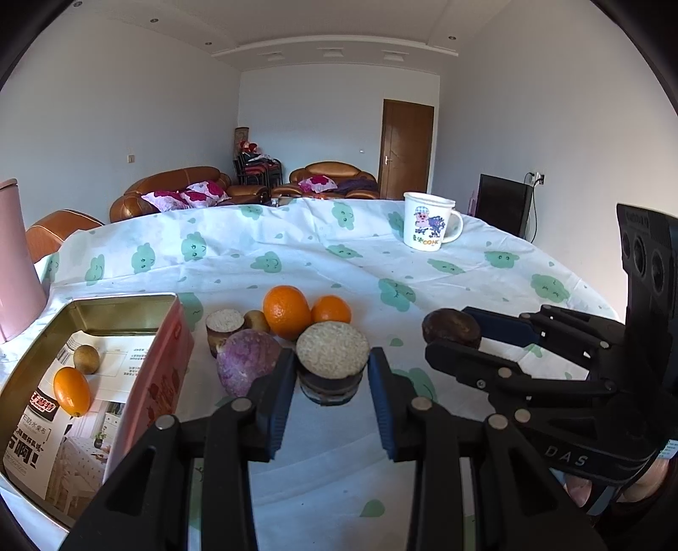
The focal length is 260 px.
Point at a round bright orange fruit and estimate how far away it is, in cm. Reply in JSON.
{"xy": [286, 308], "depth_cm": 20.4}
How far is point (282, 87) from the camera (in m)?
3.45
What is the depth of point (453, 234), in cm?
46.6
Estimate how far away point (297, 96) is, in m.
3.51
